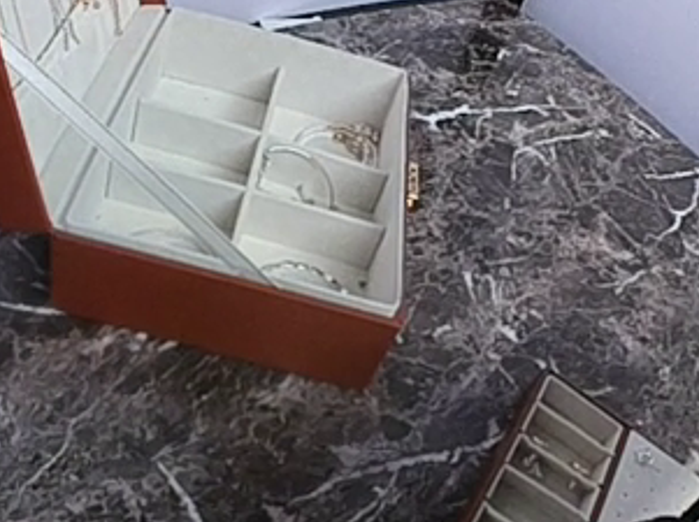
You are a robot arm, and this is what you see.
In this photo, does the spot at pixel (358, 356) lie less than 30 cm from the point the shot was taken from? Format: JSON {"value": false}
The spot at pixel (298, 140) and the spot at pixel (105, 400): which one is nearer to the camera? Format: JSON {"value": "spot at pixel (105, 400)"}
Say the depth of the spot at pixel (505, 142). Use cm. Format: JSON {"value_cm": 63.4}
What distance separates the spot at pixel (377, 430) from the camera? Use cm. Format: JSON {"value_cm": 40.5}
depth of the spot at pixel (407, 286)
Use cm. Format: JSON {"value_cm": 48.4}
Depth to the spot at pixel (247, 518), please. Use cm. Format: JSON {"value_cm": 34.8}
